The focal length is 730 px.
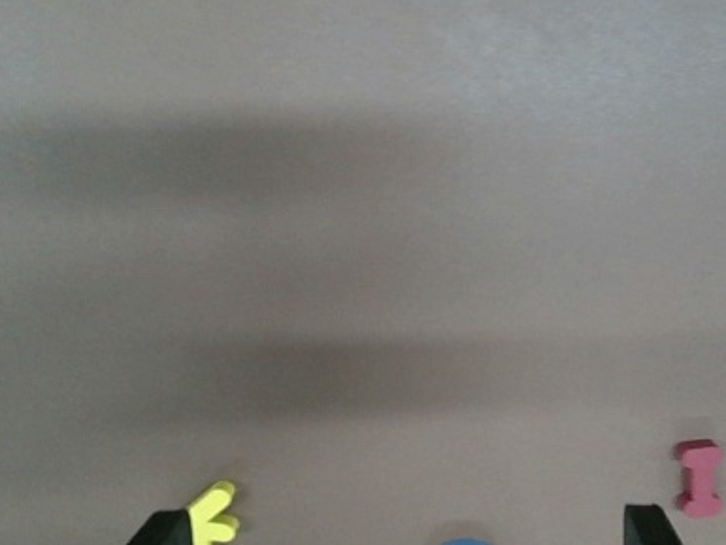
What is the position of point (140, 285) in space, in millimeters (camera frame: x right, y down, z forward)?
(-84, 5, 291)

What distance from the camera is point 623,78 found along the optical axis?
0.258 m

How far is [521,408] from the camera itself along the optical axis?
0.292m

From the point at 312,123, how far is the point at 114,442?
0.150 m

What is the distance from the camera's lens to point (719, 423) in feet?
0.941

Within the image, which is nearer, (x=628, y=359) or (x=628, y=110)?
(x=628, y=110)

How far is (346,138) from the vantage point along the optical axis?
0.892 ft

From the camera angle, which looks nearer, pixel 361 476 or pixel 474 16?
pixel 474 16

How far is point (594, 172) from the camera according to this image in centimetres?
26.7

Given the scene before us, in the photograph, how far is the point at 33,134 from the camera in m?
0.280

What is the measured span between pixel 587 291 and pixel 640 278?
0.021 meters

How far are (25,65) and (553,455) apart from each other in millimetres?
249

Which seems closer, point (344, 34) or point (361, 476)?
point (344, 34)

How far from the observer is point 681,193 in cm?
26.6

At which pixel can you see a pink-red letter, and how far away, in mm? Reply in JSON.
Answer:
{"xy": [698, 478], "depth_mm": 285}

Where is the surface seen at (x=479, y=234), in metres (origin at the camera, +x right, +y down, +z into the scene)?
(0.045, -0.015, 0.276)

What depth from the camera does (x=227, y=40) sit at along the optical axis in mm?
267

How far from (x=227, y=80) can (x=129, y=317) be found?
0.099 m
